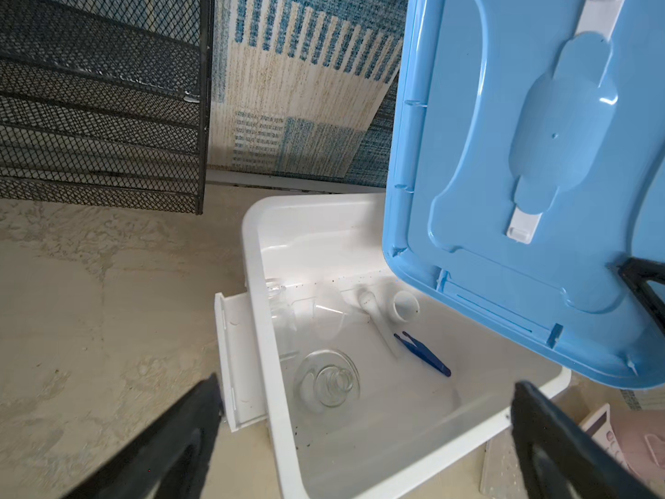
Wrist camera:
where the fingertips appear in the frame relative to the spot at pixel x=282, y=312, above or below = below
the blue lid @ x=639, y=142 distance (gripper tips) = 0.213 meters
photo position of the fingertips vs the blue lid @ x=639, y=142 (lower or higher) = lower
